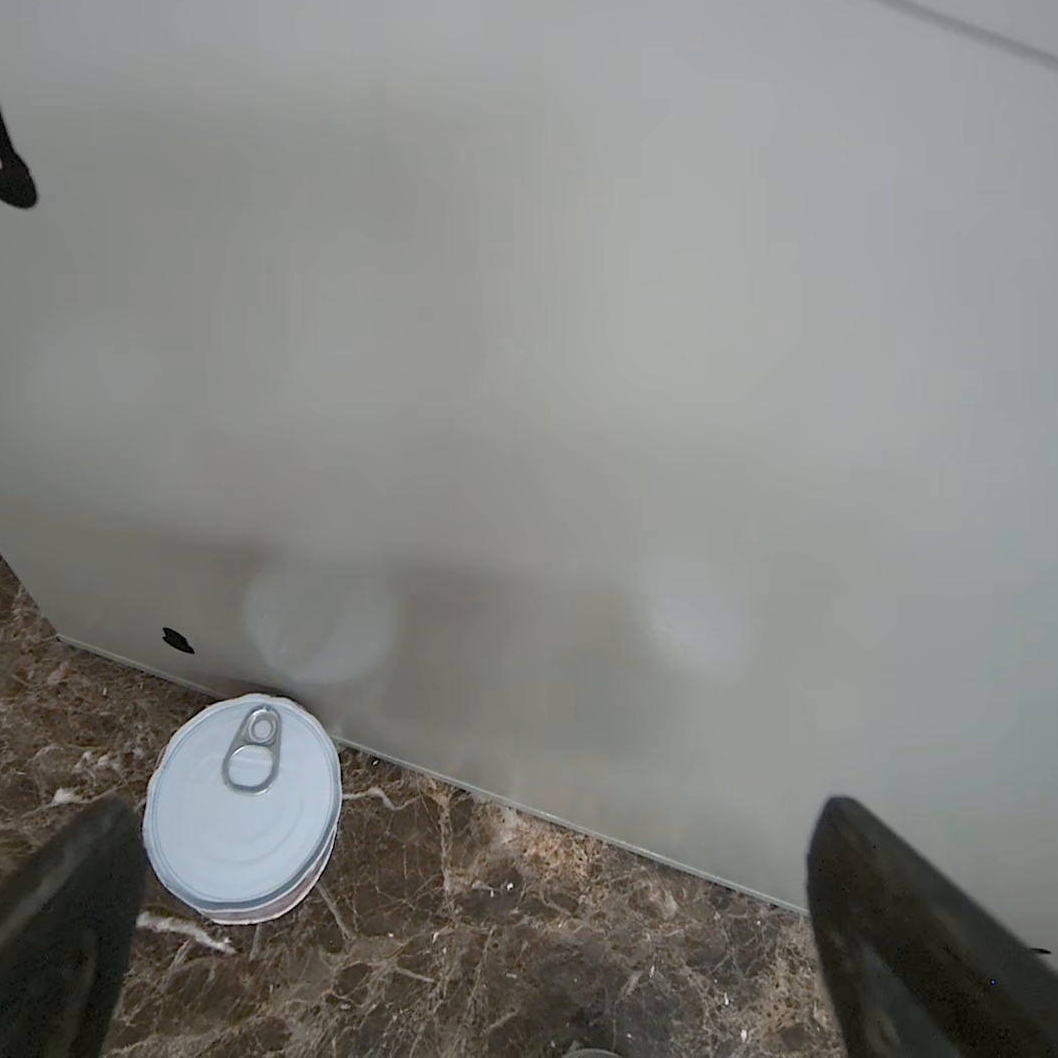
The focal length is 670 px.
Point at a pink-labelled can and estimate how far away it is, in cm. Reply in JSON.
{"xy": [244, 814], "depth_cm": 26.4}
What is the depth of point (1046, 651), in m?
0.139
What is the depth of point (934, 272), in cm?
8.8
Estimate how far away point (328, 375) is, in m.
0.136
